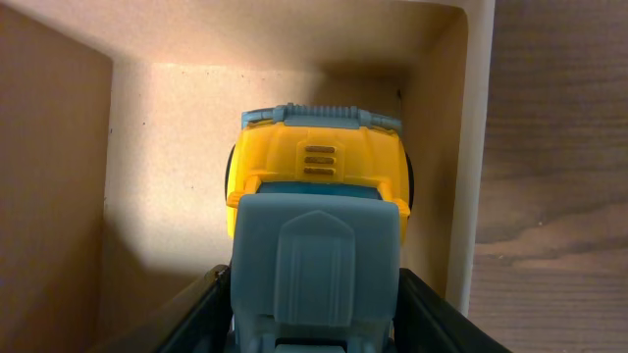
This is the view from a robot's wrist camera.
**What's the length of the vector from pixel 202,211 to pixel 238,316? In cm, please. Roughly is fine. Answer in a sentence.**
That's roughly 13 centimetres.

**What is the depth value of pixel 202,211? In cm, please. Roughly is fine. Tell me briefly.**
Looks like 20 centimetres.

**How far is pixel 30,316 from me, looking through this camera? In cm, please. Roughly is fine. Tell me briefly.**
Roughly 15 centimetres.

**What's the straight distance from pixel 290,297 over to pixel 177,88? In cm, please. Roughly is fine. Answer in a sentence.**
I get 17 centimetres.

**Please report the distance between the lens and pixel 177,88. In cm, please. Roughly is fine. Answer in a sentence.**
I'd say 20 centimetres.

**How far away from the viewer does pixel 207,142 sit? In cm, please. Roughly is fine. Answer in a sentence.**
Pixel 207,142 sits about 20 centimetres away.

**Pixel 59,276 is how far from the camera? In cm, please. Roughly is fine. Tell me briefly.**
Roughly 17 centimetres.

